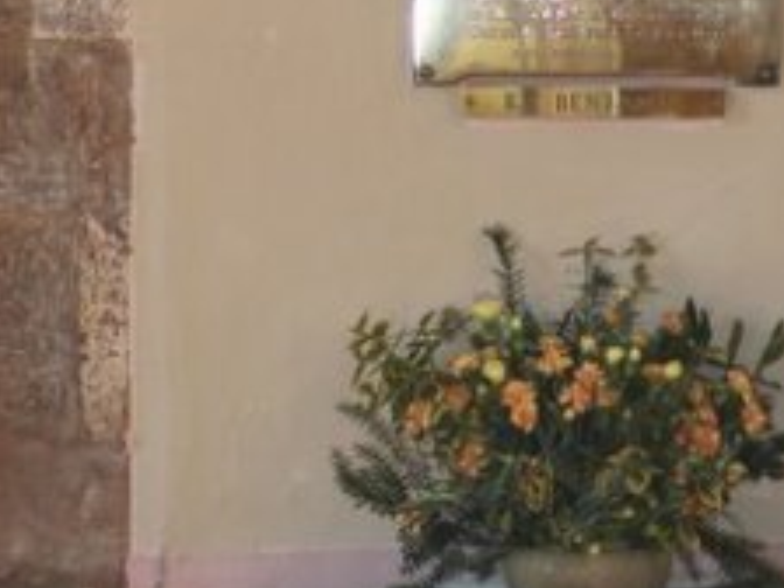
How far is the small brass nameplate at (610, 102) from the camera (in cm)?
320.9
